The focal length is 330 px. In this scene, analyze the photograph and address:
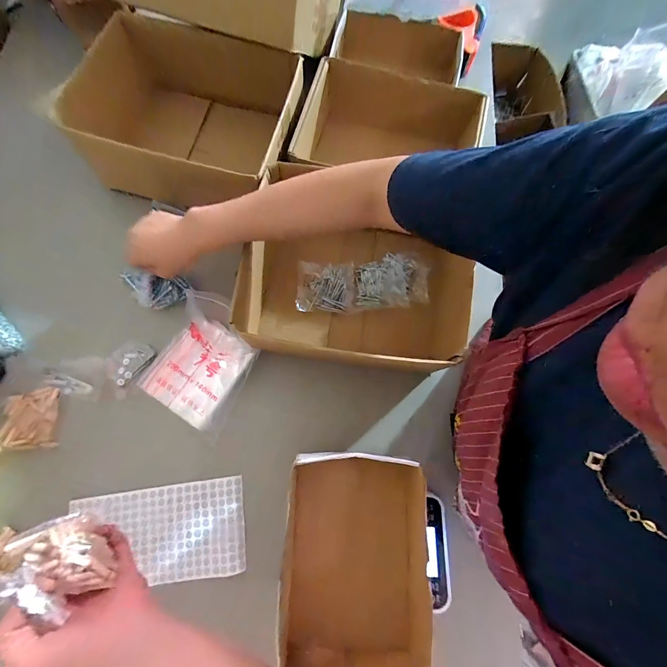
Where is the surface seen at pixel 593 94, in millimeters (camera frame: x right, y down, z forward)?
(894, -822, 1130)

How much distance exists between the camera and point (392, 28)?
706mm

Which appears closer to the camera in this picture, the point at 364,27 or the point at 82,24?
the point at 82,24

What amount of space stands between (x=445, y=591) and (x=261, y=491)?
28.3cm

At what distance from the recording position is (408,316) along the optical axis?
1.716 feet

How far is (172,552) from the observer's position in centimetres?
45.9

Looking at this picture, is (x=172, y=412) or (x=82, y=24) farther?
(x=82, y=24)

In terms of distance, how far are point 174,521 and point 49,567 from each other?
178 mm

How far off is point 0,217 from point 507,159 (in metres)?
0.740

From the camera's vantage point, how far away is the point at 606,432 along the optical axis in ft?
0.692

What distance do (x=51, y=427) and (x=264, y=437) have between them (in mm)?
314

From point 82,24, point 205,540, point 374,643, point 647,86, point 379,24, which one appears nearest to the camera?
point 374,643

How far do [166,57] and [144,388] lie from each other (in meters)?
0.598

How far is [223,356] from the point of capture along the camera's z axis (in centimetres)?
50.1

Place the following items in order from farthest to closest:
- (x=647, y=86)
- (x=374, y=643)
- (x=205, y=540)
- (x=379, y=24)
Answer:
1. (x=647, y=86)
2. (x=379, y=24)
3. (x=205, y=540)
4. (x=374, y=643)

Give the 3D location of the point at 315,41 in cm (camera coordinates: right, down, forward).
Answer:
(-3.4, -55.5, 62.4)

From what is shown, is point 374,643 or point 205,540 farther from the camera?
point 205,540

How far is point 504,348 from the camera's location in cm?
28.0

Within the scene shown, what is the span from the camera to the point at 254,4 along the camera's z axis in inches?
26.16

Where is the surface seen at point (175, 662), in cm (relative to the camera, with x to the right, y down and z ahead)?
(-13.1, 27.2, 27.1)

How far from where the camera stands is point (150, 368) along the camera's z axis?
50.7 centimetres

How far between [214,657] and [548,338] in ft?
1.239

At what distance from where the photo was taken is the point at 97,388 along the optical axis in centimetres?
49.8
